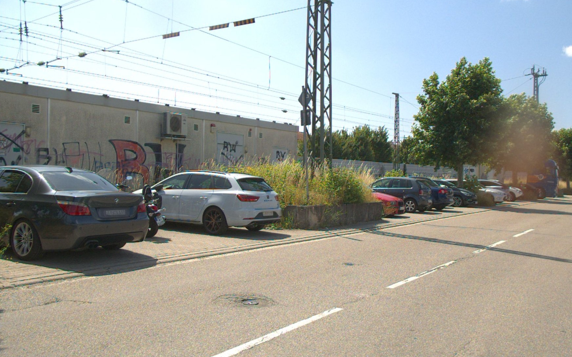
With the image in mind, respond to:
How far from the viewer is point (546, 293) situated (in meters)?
7.43

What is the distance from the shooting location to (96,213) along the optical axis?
321 inches

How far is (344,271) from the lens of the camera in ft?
28.4

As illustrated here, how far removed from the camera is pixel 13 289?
21.7 ft

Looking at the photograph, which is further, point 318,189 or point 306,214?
point 318,189

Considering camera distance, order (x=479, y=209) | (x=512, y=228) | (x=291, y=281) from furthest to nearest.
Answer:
(x=479, y=209)
(x=512, y=228)
(x=291, y=281)

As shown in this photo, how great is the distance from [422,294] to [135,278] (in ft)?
13.1

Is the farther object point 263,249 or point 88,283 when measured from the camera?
point 263,249

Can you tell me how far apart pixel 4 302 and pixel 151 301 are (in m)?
1.63

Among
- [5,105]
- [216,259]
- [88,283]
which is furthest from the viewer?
[5,105]

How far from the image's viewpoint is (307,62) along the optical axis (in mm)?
17114

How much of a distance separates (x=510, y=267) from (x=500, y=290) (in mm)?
2264

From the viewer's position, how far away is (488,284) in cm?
797

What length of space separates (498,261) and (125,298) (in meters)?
7.18

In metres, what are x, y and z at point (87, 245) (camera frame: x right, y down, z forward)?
(-2.98, 0.96, 8.03)

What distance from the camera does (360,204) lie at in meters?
16.4

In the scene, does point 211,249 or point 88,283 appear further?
point 211,249

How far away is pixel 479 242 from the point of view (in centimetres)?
1312

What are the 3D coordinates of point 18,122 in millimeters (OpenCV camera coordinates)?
(-7258, -1453, 14529)

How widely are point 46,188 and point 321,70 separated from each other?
10.5 m

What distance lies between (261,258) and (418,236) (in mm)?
5986

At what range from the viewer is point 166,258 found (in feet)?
29.8

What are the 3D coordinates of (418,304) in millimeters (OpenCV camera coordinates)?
(1665, 1505, 6574)
